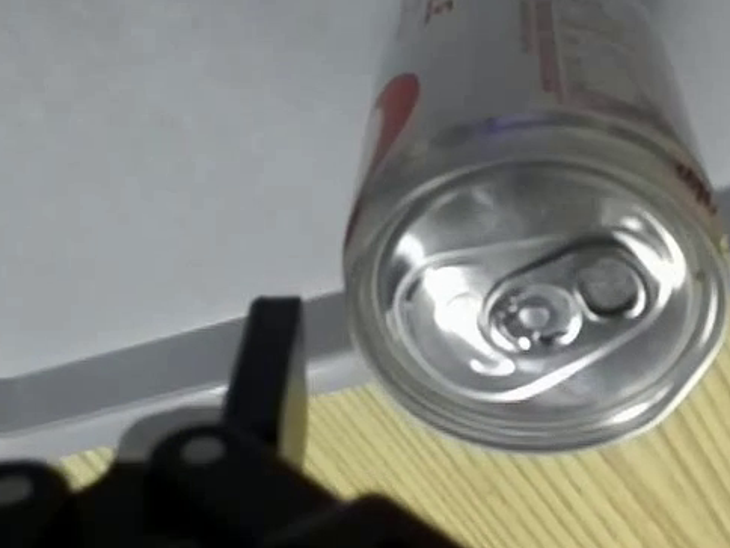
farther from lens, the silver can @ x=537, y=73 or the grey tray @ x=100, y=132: the grey tray
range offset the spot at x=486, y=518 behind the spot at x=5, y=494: 23.2 cm
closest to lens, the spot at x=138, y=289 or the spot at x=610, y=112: the spot at x=610, y=112
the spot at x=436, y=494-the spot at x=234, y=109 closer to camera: the spot at x=234, y=109
